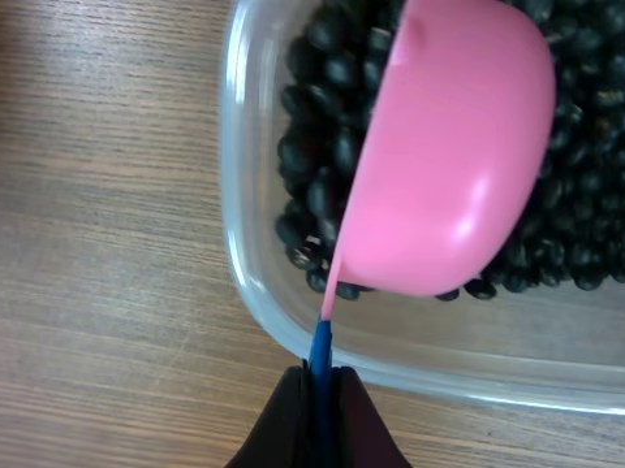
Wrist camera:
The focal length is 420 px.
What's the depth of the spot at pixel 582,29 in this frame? It's roughly 4.2 inches from the lens.
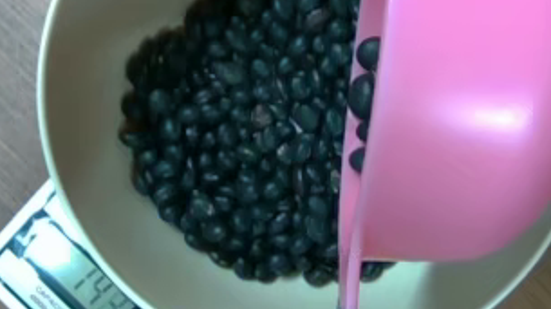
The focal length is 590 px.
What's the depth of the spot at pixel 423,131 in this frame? It's roughly 3.0 inches from the lens.
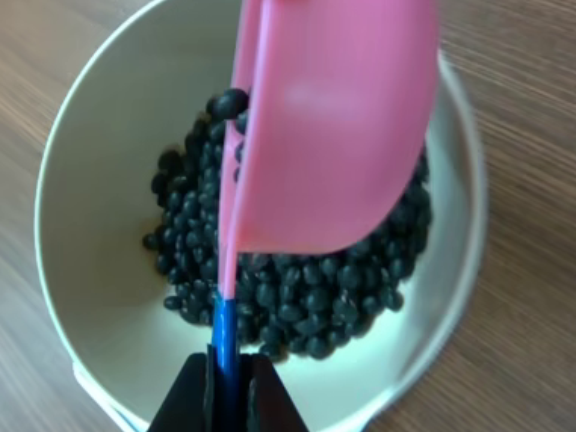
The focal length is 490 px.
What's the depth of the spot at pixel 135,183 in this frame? It's roughly 9.1 inches from the lens.
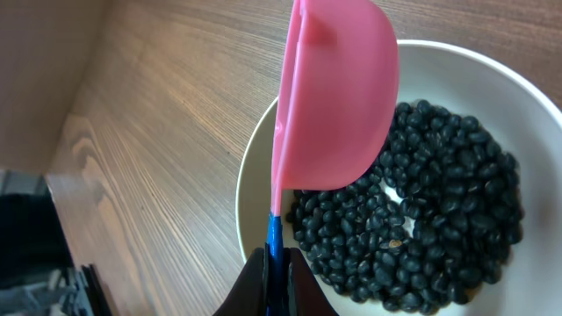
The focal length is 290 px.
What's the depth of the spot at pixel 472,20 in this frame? It's roughly 8.5 inches from the lens.
